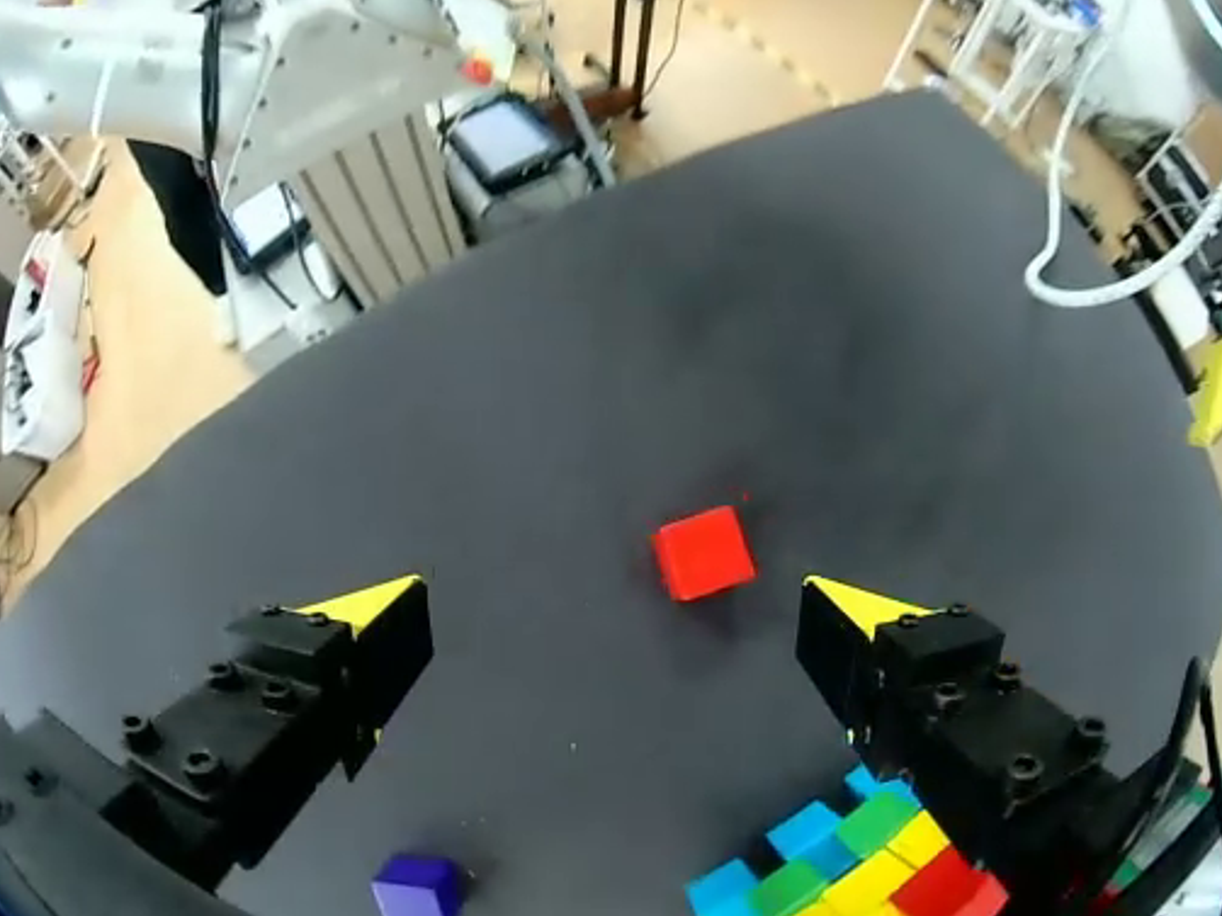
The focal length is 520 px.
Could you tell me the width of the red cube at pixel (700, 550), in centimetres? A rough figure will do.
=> 3 cm
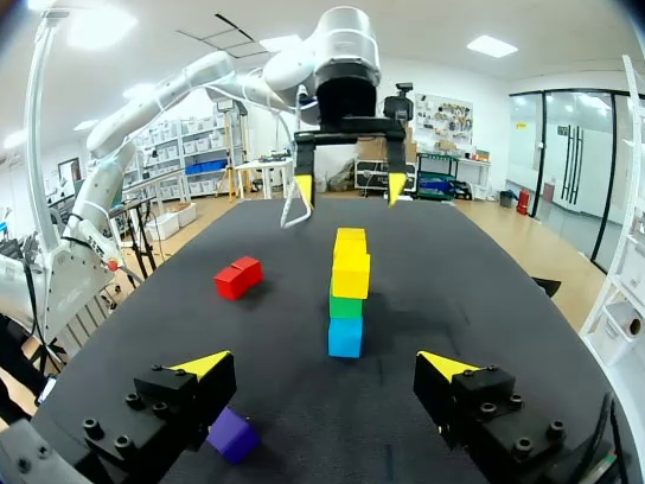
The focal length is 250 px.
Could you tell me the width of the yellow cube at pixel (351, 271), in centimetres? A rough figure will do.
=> 3 cm
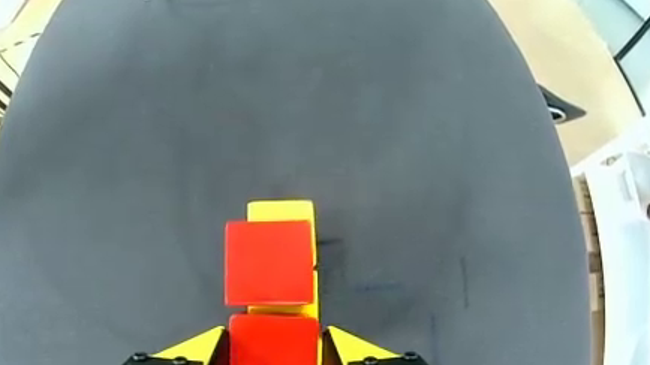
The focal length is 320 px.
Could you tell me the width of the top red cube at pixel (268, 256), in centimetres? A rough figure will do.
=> 3 cm
